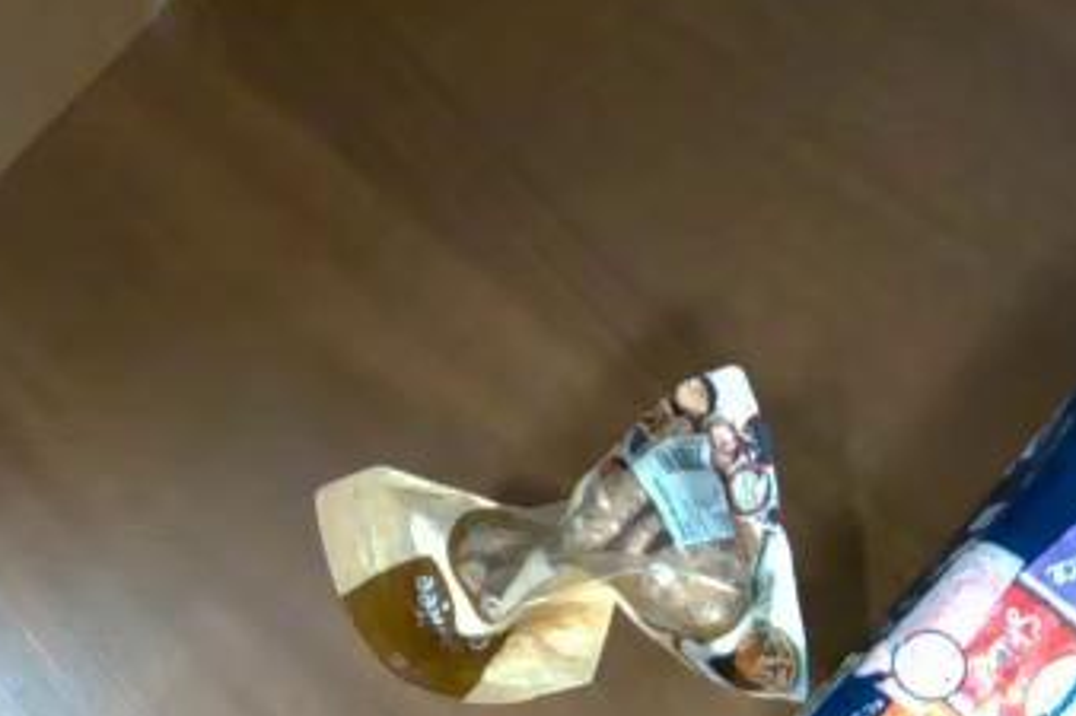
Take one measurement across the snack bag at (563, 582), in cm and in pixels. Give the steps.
Physical span ≈ 18.3 cm
Endpoints: (362, 633), (782, 528)
Span in pixels = √((782 - 362)² + (633 - 528)²) = 433 px
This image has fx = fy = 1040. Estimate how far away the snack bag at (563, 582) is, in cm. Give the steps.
Distance = focal length · physical span / span in pixels = 1040 · 18.3 / 433 = 44.0 cm
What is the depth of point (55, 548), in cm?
52.3
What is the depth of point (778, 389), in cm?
49.2
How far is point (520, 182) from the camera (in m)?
0.532
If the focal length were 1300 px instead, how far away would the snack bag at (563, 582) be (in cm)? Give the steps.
Distance = focal length · physical span / span in pixels = 1300 · 18.3 / 433 = 54.9 cm
